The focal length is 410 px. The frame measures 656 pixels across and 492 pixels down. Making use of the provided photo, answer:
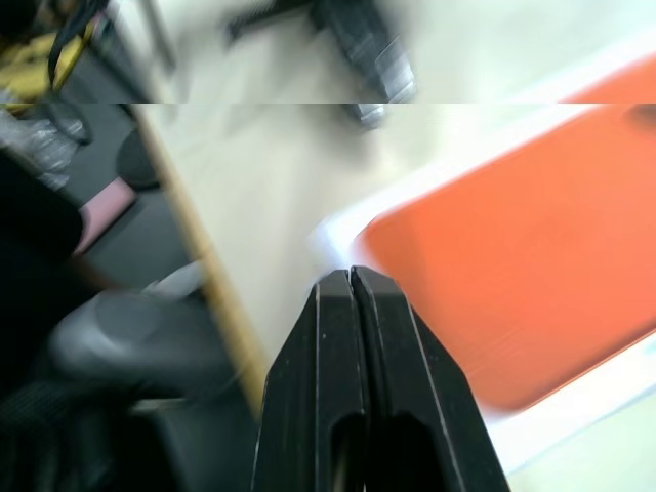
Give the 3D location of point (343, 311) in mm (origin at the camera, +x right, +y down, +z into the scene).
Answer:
(4, 12, 72)

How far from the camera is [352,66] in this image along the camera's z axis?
0.176 meters

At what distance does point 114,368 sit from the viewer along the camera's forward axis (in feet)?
1.206

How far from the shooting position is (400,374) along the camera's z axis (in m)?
0.061

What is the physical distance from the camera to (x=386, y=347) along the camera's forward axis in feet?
0.213

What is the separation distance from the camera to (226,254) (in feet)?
0.626

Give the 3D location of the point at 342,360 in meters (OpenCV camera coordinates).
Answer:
(0.003, 0.018, 0.062)

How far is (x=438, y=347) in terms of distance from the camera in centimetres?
6.7

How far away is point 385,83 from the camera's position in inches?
6.67

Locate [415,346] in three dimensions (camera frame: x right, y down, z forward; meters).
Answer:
(0.015, 0.017, 0.066)

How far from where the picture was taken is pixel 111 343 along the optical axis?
1.209ft

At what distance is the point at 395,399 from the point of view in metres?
0.057
